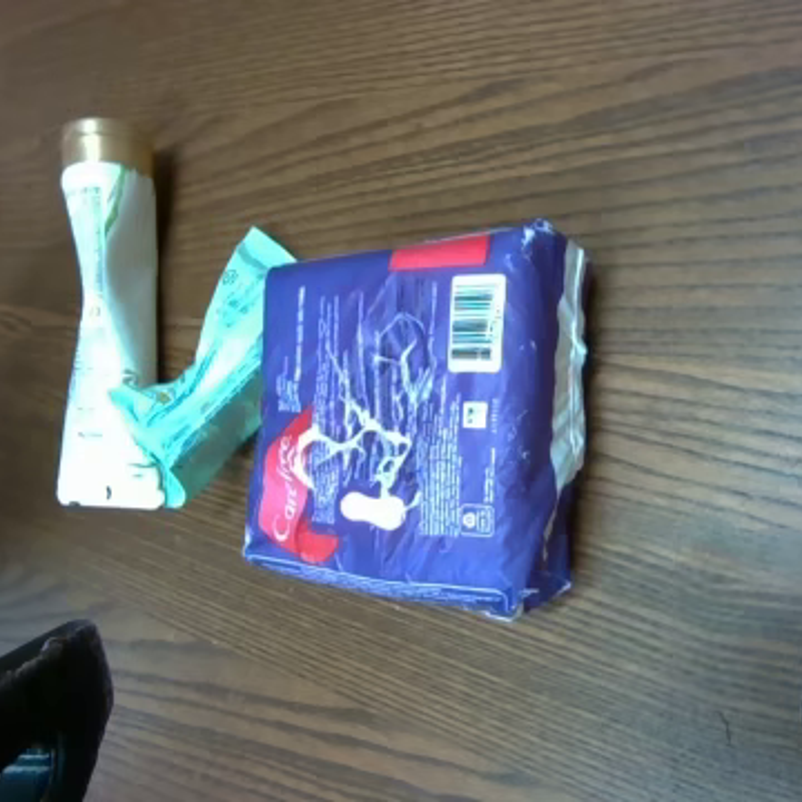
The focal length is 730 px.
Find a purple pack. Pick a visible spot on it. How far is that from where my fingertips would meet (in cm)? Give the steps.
Where the fingertips would meet: pixel (450, 663), depth: about 9.5 cm
Purple pack: pixel (422, 442), depth: about 24.5 cm
Forward = object depth - fingertip depth = 24.5 - 9.5 = 15.0 cm
Right of the fingertips: about -1.0 cm
Down from the fingertips: about -2.0 cm
Total distance = sqrt(forward^2 + right^2 + down^2) = sqrt(15.0^2 + (-1.0)^2 + (-2.0)^2) = 15.2 cm
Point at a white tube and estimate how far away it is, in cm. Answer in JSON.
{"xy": [110, 477], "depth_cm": 35.9}
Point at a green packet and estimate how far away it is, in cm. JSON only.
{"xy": [188, 415], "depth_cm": 33.0}
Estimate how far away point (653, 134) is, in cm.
28.4
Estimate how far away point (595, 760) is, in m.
0.261
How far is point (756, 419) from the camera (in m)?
0.251
